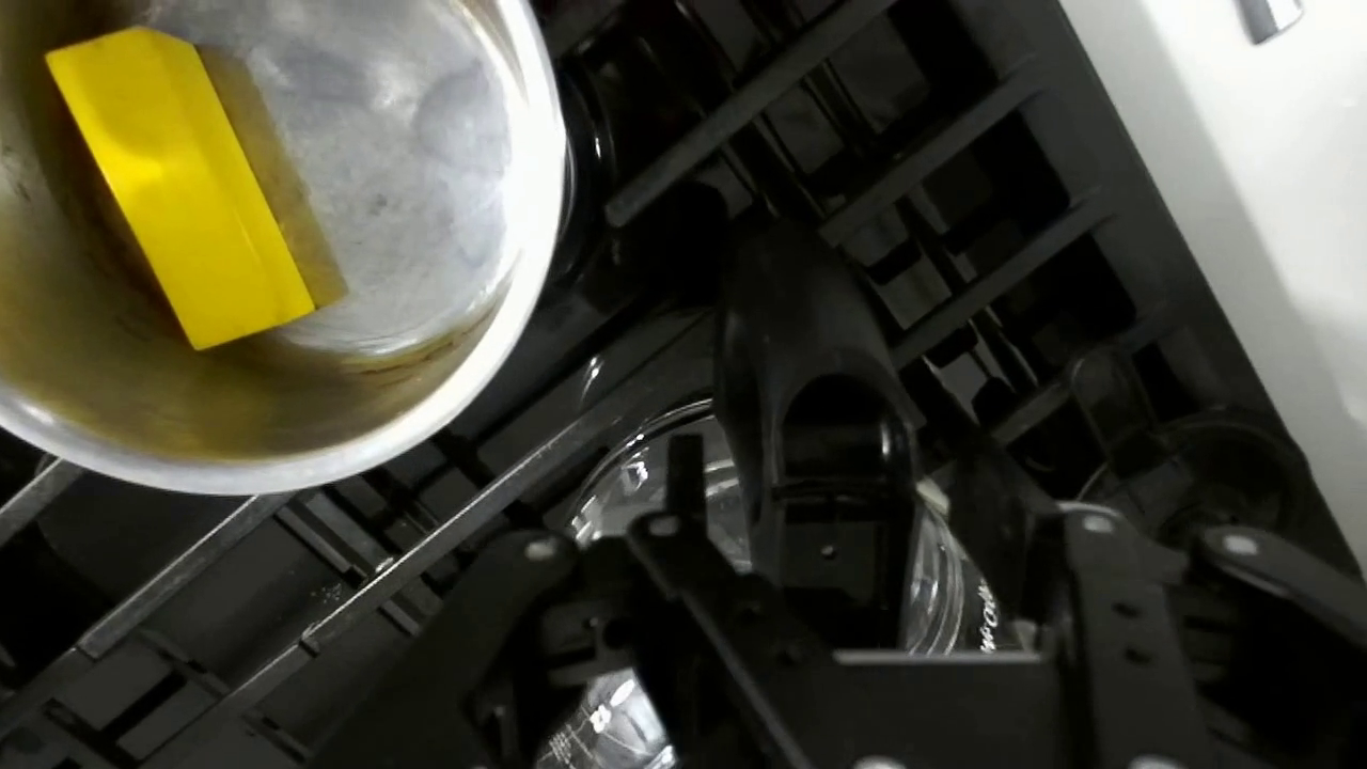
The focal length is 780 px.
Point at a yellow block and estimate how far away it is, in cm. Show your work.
Location: (183, 192)
Edges: (121, 211), (244, 151)
Size in pixels = √((244 - 121)² + (211 - 151)²) = 137 px
Physical size ≈ 3.7 cm
Distance from the camera = focal length · physical size / size in pixels = 780 · 3.7 / 137 = 21.1 cm
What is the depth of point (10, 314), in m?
0.190
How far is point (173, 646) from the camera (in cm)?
32.8
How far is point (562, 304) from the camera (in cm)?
30.1
